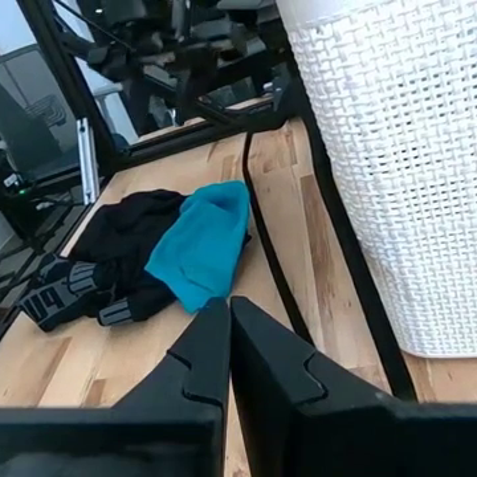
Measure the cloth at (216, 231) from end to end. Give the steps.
Physical span ≈ 12.1 cm
Edges: (176, 296), (245, 187)
Span in pixels = √((245 − 176)² + (296 − 187)²) = 129 px
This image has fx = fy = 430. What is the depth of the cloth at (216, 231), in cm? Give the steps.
Depth = focal length × physical span ÷ span in pixels = 430 × 12.1 ÷ 129 = 40.3 cm
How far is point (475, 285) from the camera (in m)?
0.200
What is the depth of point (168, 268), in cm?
37.9
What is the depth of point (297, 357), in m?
0.071
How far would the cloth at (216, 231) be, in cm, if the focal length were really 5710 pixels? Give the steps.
Depth = focal length × physical span ÷ span in pixels = 5710 × 12.1 ÷ 129 = 535.6 cm
